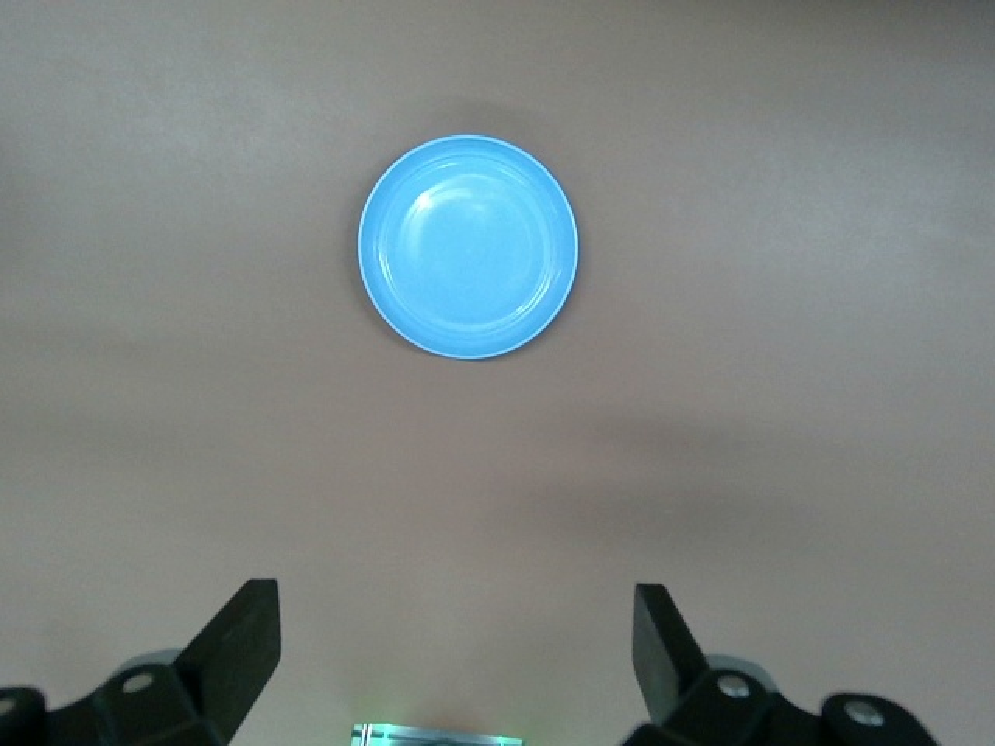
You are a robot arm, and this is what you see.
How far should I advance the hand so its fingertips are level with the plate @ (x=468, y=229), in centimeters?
Around 41.4 cm to go.
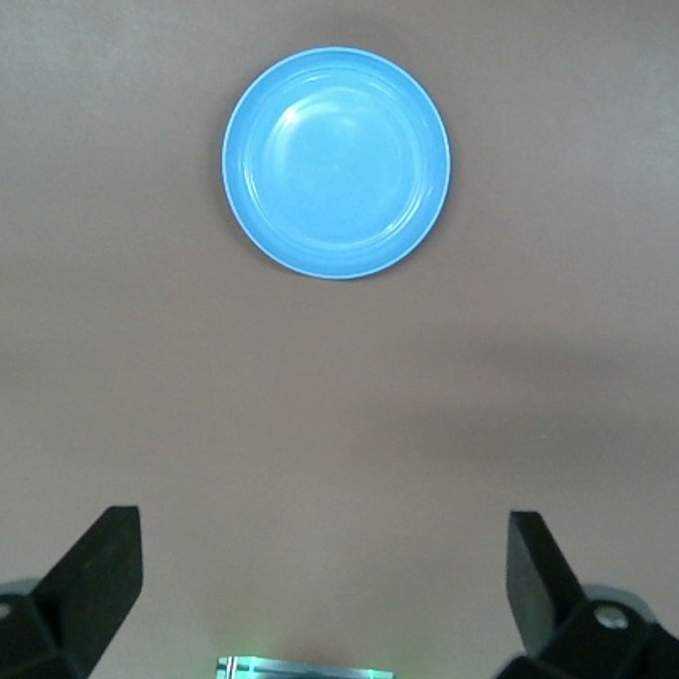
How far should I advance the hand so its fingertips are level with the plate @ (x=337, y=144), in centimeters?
Around 41.4 cm to go.
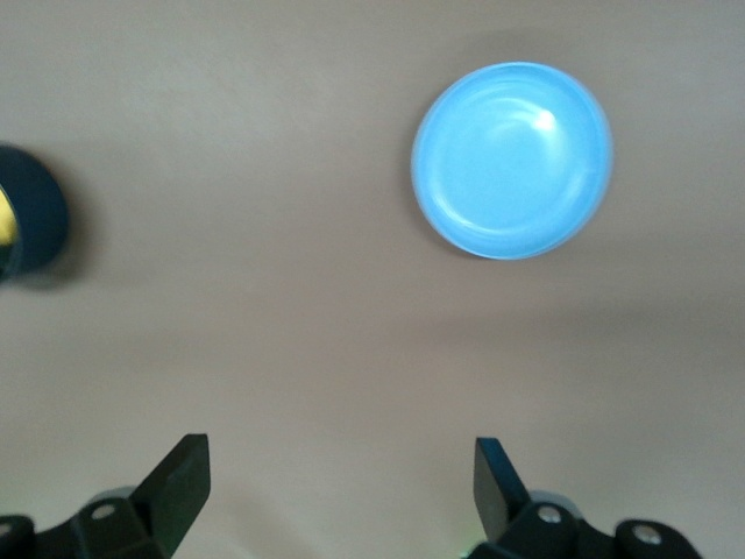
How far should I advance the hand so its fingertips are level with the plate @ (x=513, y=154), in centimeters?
Around 33.7 cm to go.
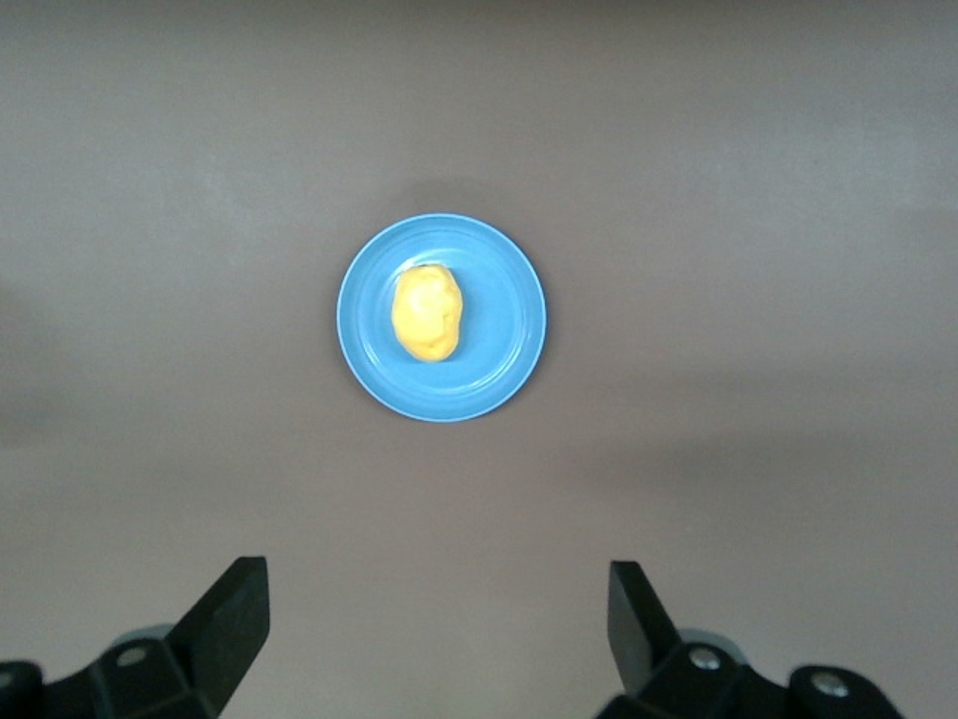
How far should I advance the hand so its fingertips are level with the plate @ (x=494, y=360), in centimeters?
Around 41.7 cm to go.
